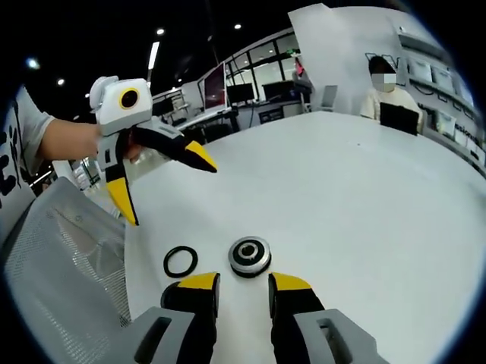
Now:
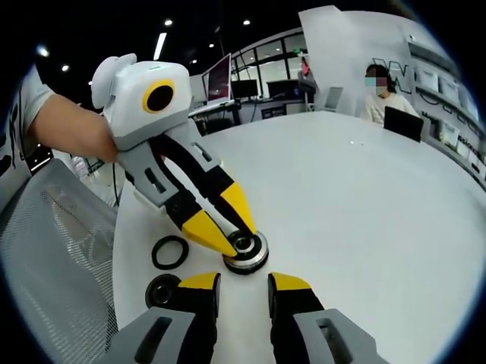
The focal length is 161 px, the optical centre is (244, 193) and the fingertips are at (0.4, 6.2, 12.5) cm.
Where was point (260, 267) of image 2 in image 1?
[263, 270]
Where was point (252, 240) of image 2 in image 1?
[255, 246]
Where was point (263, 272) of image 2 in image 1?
[266, 275]
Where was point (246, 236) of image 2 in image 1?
[250, 242]
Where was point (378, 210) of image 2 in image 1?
[376, 209]
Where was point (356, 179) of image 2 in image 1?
[355, 179]
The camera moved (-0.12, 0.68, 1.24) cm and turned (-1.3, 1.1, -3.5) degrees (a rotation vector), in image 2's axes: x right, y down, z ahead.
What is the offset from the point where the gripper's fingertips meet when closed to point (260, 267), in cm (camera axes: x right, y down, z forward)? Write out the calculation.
In image 1: (263, 270)
Lens distortion: small
Without the rotation = (263, 270) rotated by (1.3, -1.1, 3.5) degrees = (255, 266)
Shift in x = 255 - 260 = -5 px, too small to triangulate
Depth ≈ 13.2 cm
Right of the camera ≈ 1.4 cm
Down from the camera ≈ 6.5 cm
Offset = (right, down, depth) - fingertips = (1.4, 6.5, 13.2) - (0.4, 6.2, 12.5) = (1.0, 0.3, 0.7) cm
Between the fingers? maybe
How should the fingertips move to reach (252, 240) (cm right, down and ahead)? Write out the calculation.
In image 1: (255, 246)
Lens distortion: small
Without the rotation = (255, 246) rotated by (1.3, -1.1, 3.5) degrees = (249, 242)
Shift in x = 249 - 252 = -3 px, too small to triangulate
Depth ≈ 13.8 cm
Right of the camera ≈ 0.7 cm
Down from the camera ≈ 4.2 cm
Offset = (right, down, depth) - fingertips = (0.7, 4.2, 13.8) - (0.4, 6.2, 12.5) = (0.3, -2.0, 1.3) cm
Between the fingers? no
